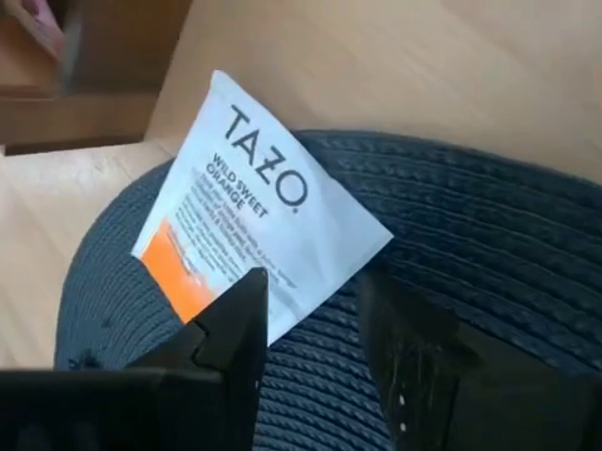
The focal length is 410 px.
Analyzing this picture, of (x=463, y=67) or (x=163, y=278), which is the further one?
(x=163, y=278)

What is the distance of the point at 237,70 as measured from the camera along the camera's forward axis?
0.396ft

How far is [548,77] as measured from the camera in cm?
8.1

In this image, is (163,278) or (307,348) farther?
(163,278)

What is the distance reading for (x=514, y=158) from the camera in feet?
0.286

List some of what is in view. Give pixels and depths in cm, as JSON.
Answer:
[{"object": "mat", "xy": [480, 226], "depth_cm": 9.2}]

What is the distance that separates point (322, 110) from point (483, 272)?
2.20 inches

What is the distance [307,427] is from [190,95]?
0.380 ft

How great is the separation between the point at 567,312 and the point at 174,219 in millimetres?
117

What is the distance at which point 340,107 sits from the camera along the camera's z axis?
0.346 feet

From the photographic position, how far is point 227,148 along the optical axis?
126 mm

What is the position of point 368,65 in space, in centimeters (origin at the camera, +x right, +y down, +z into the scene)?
(1.6, -3.9, 9.9)

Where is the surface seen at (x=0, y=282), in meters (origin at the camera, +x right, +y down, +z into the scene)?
(-0.210, 0.040, 0.272)

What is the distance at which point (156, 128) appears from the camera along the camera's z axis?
0.480ft

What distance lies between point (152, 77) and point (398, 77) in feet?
0.273

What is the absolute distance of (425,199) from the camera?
0.097 metres

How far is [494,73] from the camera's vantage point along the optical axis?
8.6 centimetres
